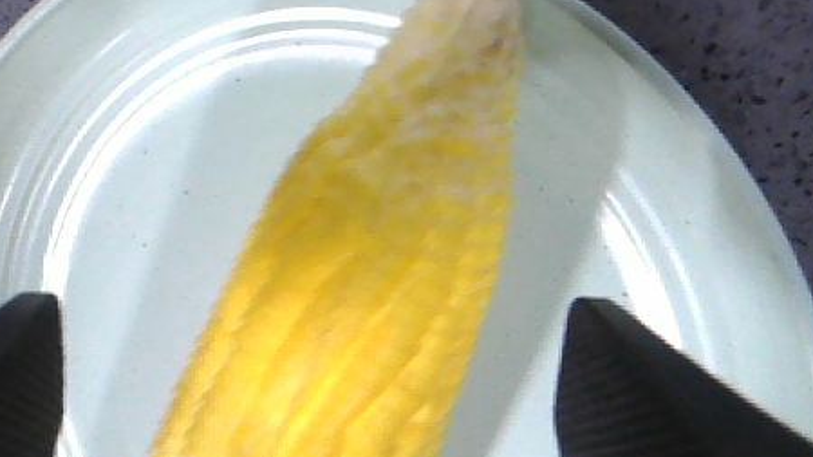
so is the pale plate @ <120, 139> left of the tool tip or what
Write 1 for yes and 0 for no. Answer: 1
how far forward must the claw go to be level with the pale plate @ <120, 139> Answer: 9.1 centimeters
